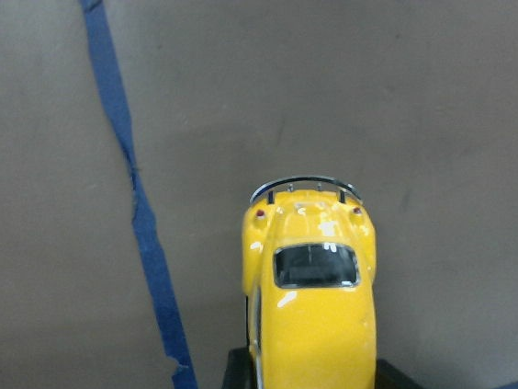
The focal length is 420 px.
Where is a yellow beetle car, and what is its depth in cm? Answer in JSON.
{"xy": [309, 232], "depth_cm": 14.3}
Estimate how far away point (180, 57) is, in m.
0.175
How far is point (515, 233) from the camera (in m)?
0.203
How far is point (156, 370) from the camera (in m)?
0.189
